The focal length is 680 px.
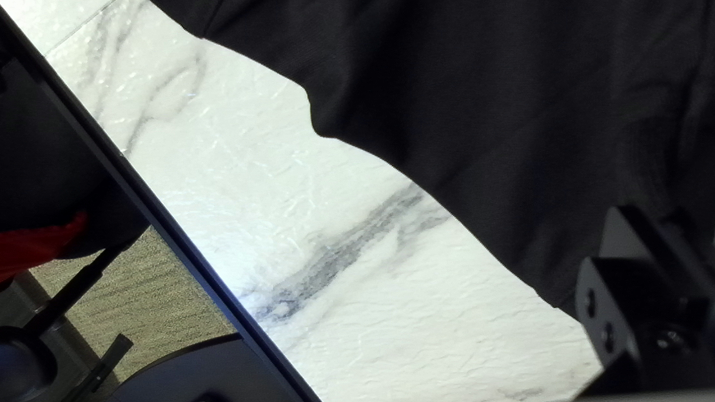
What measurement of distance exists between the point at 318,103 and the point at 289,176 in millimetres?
46

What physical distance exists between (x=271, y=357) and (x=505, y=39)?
9.56 inches

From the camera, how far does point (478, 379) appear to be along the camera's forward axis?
12.99 inches

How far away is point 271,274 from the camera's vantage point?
0.342m

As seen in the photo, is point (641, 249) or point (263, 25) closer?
point (641, 249)

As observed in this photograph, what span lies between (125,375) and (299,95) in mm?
2209

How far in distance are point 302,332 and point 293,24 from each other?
0.169 metres

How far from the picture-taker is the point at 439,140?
0.256 m

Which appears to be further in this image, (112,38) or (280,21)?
(112,38)

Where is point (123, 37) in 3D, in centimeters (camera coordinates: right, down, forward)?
(-9.8, -6.9, 29.3)

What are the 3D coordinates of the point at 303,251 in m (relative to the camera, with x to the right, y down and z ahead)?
(-0.026, 0.025, 0.325)

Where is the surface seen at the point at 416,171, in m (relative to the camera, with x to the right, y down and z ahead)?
(0.023, -0.011, 0.266)

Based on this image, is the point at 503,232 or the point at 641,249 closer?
the point at 641,249

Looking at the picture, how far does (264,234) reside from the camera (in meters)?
0.328

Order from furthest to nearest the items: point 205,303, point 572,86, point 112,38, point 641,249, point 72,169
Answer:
point 205,303, point 72,169, point 112,38, point 572,86, point 641,249

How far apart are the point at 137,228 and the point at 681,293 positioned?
3.229 feet

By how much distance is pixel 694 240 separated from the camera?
0.135 meters

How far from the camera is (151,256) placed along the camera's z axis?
184.2 centimetres

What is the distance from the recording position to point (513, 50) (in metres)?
0.230

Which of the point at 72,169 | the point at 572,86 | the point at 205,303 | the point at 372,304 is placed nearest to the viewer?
the point at 572,86

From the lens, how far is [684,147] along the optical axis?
0.194 metres

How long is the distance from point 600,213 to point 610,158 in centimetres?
2.2

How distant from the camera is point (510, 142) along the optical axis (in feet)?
0.802
